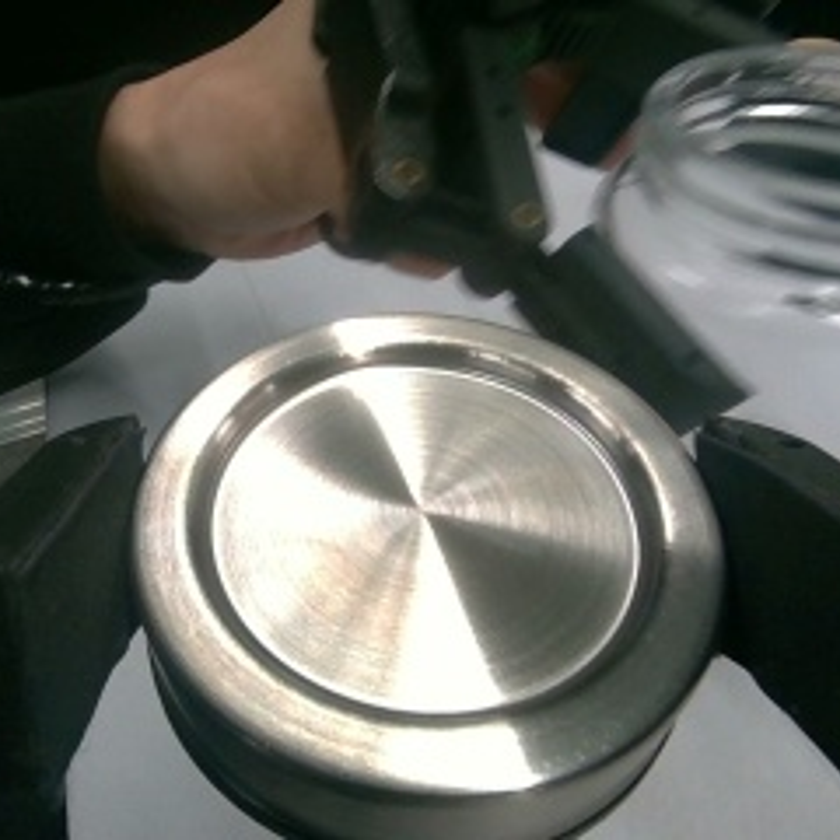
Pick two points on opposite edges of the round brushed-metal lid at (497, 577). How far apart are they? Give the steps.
True size ≈ 6.1 cm
Edge pixels: (138, 577), (722, 577)
Apparent size = 722 − 138 = 584 px
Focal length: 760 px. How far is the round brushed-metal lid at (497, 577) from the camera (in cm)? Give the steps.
Distance from the camera = focal length × true size / apparent size = 760 × 6.1 / 584 = 7.9 cm
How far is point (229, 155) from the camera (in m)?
0.202
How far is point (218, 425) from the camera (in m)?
0.090
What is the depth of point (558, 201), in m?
0.415
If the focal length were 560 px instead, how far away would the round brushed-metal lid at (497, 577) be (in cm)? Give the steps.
Distance from the camera = focal length × true size / apparent size = 560 × 6.1 / 584 = 5.8 cm
